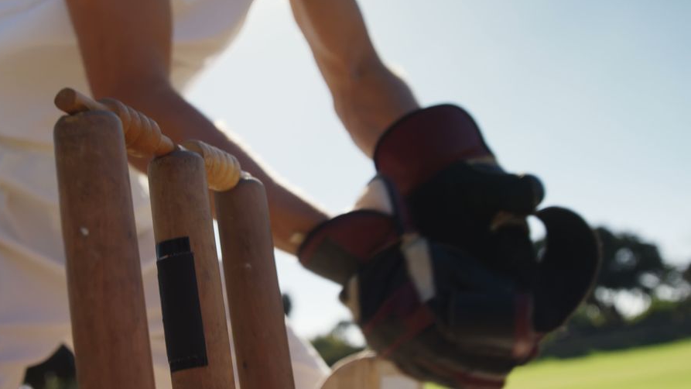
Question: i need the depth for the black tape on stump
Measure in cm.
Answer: 79.4

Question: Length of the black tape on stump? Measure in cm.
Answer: 8.3

